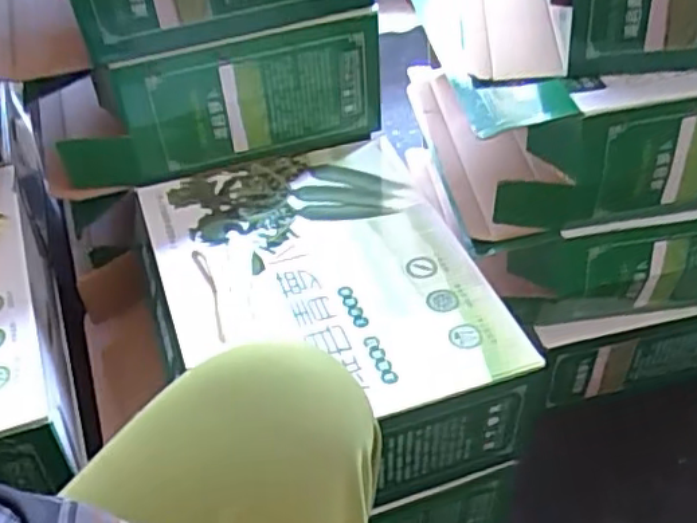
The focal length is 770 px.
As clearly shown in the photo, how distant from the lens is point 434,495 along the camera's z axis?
2.259 ft

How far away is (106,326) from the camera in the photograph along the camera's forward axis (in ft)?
2.779

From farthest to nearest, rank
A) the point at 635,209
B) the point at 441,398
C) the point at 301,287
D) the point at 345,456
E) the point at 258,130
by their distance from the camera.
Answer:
the point at 258,130 > the point at 635,209 > the point at 301,287 > the point at 441,398 > the point at 345,456

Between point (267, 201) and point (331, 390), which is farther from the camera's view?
point (267, 201)

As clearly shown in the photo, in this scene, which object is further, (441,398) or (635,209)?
(635,209)

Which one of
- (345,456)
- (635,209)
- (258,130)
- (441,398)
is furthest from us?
(258,130)

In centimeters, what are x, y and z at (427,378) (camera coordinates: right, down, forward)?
(6.3, 9.4, 60.9)

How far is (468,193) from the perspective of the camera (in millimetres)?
942

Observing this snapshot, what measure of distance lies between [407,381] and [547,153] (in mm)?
276

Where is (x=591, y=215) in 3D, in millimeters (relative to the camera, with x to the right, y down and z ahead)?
(240, -45, 760)

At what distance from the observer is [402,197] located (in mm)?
783

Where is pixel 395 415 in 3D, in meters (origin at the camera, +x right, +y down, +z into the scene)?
(0.037, 0.119, 0.592)

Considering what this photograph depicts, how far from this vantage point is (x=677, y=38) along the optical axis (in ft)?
2.298

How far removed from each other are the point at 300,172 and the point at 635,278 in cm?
36.8

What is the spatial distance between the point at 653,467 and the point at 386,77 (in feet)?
3.040

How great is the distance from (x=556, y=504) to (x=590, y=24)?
491 millimetres

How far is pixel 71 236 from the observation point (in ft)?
2.823

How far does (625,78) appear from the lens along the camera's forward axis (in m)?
0.723

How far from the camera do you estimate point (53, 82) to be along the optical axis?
28.79 inches

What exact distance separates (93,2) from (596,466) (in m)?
0.690

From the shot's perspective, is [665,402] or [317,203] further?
[665,402]

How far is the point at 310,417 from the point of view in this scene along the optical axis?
0.410m

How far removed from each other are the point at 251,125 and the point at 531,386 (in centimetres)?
41.9
